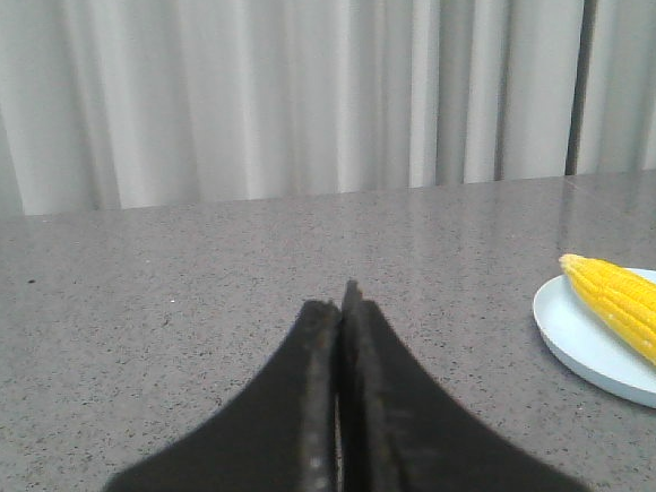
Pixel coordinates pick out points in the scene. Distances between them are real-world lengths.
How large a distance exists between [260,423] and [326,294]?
0.461 metres

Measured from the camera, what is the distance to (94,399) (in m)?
0.412

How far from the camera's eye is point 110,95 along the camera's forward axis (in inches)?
28.31

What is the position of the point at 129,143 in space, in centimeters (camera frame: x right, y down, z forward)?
(-26.4, -13.7, 74.1)

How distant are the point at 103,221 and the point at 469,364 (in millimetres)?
528

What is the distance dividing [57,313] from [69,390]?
127 mm

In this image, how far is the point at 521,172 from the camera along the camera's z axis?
852 mm

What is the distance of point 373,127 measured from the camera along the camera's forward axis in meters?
0.791

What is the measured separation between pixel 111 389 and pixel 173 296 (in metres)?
0.137

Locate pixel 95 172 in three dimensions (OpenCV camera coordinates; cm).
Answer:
(-32.4, -10.3, 78.2)

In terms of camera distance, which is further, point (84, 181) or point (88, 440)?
point (84, 181)

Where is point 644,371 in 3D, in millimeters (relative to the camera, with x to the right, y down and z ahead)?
(229, 90, 405)

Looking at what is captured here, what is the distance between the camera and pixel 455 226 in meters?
0.671

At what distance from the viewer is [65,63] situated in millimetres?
717

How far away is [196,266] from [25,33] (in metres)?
0.373

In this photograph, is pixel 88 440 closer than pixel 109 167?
Yes

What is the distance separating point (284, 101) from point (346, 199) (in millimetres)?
161

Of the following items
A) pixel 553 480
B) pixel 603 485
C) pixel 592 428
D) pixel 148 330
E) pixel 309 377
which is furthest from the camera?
pixel 148 330

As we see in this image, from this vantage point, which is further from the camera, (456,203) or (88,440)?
(456,203)

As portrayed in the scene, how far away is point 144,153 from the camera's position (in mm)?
752

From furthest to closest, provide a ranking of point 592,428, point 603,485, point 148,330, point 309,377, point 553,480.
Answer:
point 148,330
point 592,428
point 603,485
point 309,377
point 553,480

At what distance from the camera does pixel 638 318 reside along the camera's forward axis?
0.410 metres

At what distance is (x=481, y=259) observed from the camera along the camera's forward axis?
23.15 inches
